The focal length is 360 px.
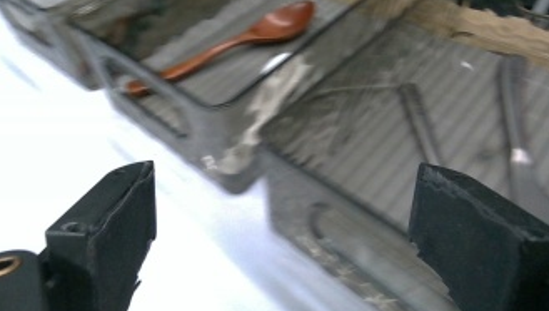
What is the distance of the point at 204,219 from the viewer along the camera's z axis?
217 mm

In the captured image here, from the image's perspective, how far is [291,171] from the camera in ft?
0.491

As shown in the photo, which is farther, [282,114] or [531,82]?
[531,82]

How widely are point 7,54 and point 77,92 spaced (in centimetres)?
12.3

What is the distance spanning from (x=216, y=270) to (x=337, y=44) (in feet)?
0.504

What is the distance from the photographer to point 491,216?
74 mm

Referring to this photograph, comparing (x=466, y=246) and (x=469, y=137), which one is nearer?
(x=466, y=246)

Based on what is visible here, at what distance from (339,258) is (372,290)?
0.78 inches

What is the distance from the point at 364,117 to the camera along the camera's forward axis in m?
0.259

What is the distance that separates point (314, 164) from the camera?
0.763ft

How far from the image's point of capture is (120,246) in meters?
0.072

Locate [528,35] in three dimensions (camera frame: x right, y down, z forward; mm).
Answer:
(198, -94, 299)

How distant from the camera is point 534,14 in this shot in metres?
0.292

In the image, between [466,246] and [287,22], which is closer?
[466,246]

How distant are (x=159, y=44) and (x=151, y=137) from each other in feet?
0.335

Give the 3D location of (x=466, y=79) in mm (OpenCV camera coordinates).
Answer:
(147, -58, 290)

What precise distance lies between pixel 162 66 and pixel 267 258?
203mm

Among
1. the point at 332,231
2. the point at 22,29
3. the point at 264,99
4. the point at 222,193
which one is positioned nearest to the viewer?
the point at 332,231

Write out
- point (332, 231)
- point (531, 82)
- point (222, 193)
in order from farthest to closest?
point (531, 82)
point (222, 193)
point (332, 231)

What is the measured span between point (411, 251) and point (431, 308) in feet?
0.134

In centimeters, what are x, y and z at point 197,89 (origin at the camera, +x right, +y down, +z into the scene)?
(-6.4, -5.4, 29.6)

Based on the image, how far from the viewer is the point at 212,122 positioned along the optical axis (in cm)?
17.8

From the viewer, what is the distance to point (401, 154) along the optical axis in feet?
0.801
